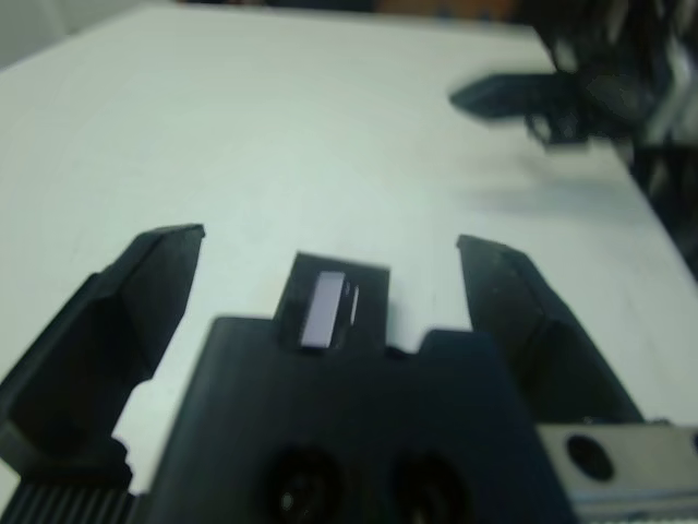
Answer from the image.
Give me the depth of the surface at (311, 71). Use a full sentence. Answer: The depth of the surface at (311, 71) is 42.0cm.
Depth estimate for the surface at (366, 85), please. Use a full sentence. Answer: The range from the camera to the surface at (366, 85) is 39.0cm.
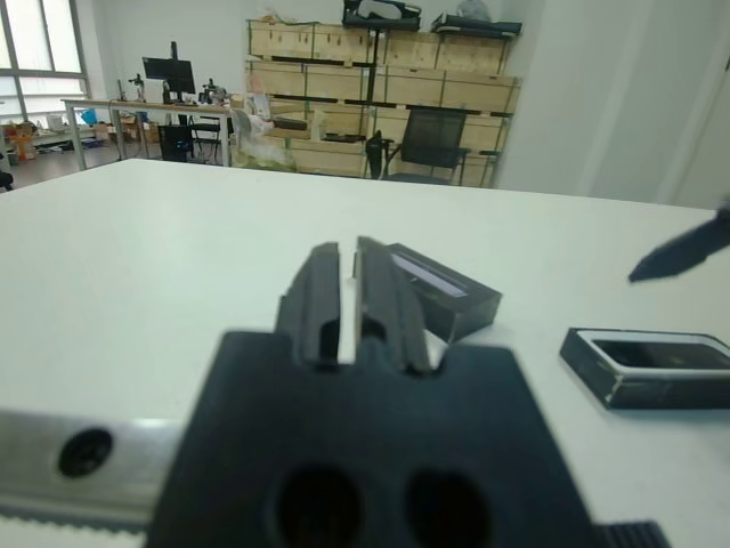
Give me the depth of the surface at (702, 196). Use a full sentence. Answer: The depth of the surface at (702, 196) is 213.9cm.
Depth estimate for the surface at (209, 192), please. Use a full sentence. Answer: The range from the camera to the surface at (209, 192) is 52.0cm.
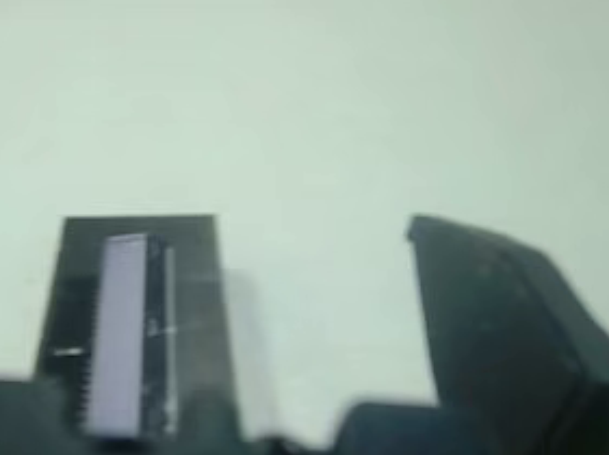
Give me the depth of the surface at (124, 133). Use a full sentence. Answer: The depth of the surface at (124, 133) is 30.5cm.
Depth estimate for the surface at (89, 33), please. Use a full sentence. Answer: The range from the camera to the surface at (89, 33) is 41.2cm.
